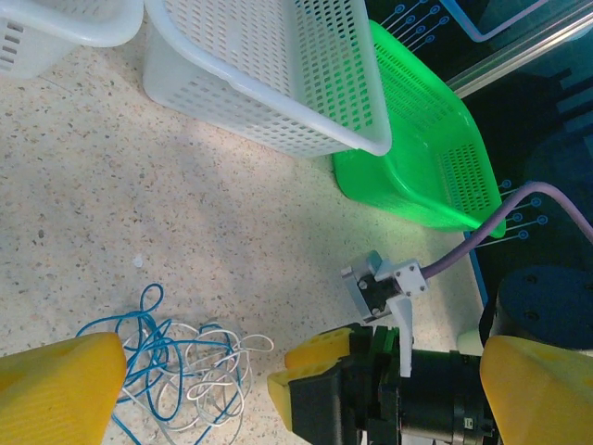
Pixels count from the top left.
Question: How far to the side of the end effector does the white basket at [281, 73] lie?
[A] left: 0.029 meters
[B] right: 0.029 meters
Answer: [A]

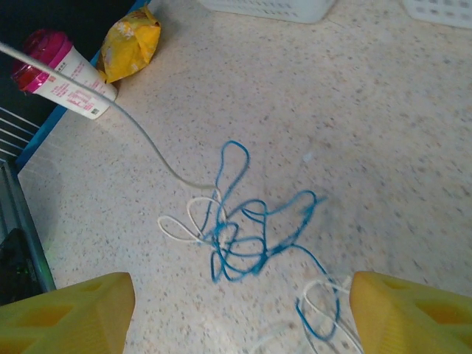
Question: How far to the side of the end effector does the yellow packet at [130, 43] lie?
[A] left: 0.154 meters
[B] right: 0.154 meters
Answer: [A]

